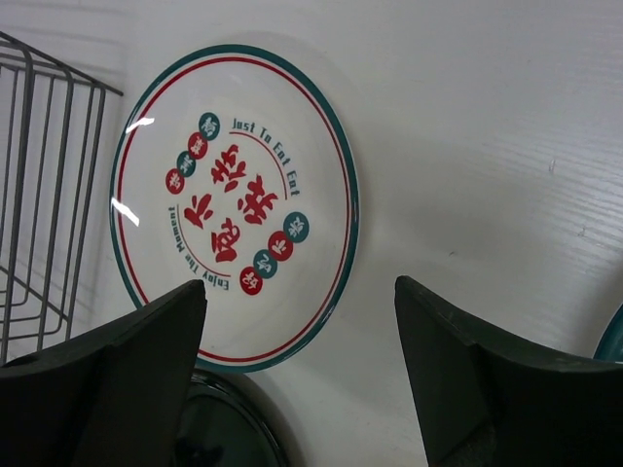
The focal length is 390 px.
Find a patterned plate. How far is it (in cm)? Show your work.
Position in the image: (235, 195)
Opposite edges: (235, 45), (235, 370)
Apparent size = 370 - 45 = 325 px
Physical size ≈ 21.1 cm
Depth = focal length * physical size / apparent size = 390 * 21.1 / 325 = 25.3 cm
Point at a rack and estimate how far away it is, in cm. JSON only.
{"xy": [53, 104], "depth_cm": 35.3}
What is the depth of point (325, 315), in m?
0.217
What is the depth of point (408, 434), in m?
0.205
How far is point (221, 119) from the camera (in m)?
0.255
